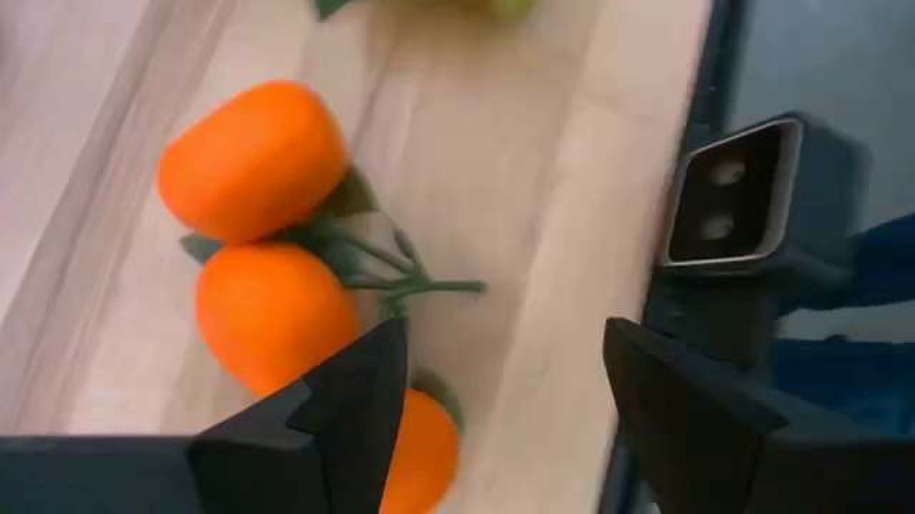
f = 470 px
**By the rule that equal-sized things look smaller with distance, which of two equal-sized objects at these positions would seem largest, the orange fruit located at (255,163) or the leaf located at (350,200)?
a: the orange fruit
b: the leaf**
a

**When the orange fruit located at (255,163) is dragged toward the photo's centre, which side of it leads, right or left?
a: right
b: left**
a

